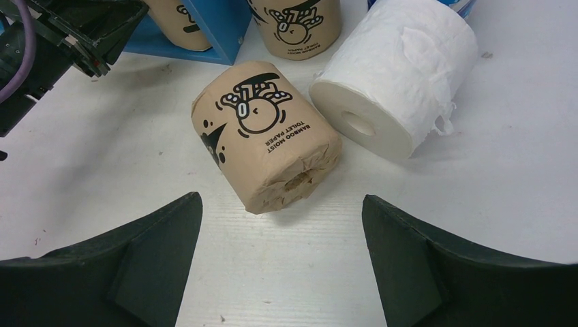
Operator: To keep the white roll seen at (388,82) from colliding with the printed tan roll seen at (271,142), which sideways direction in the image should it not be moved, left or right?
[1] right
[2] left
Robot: 2
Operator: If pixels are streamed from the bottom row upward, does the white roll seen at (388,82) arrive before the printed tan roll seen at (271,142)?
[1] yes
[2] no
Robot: 2
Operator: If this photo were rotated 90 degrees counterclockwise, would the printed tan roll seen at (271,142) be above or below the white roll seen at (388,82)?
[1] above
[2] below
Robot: 2
